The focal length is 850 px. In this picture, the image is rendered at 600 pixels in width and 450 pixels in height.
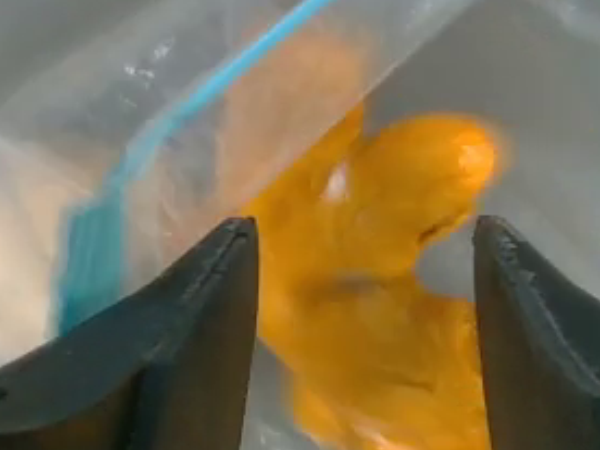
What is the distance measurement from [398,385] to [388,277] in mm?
24

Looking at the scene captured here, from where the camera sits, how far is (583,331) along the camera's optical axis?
93 millimetres

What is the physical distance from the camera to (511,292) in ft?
0.363

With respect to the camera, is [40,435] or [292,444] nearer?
[40,435]

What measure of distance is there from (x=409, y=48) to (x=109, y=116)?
82 millimetres

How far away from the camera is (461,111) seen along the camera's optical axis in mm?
232

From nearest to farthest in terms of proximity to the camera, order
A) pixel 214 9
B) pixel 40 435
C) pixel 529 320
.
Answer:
1. pixel 40 435
2. pixel 529 320
3. pixel 214 9

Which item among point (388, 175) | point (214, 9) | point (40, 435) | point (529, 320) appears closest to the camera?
point (40, 435)

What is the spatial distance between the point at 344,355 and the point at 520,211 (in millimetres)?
73

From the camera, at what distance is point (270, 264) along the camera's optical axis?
200mm

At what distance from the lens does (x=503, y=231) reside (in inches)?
5.29

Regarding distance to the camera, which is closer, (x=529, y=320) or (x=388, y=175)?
(x=529, y=320)

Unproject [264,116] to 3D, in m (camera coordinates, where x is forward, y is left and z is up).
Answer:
(0.222, 0.009, 0.029)

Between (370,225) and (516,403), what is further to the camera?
(370,225)

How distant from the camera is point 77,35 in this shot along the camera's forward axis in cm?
22.0

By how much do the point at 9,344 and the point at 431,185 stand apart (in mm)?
119

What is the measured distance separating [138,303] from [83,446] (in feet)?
0.133

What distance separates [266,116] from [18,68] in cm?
6.4

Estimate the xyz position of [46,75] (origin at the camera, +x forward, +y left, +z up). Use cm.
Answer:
(22.0, 6.5, 3.9)

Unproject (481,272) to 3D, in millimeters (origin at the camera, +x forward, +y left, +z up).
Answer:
(141, -30, -8)

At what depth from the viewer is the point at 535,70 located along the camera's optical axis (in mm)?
232

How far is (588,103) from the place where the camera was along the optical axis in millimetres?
235

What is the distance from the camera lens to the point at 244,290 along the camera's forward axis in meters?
0.140
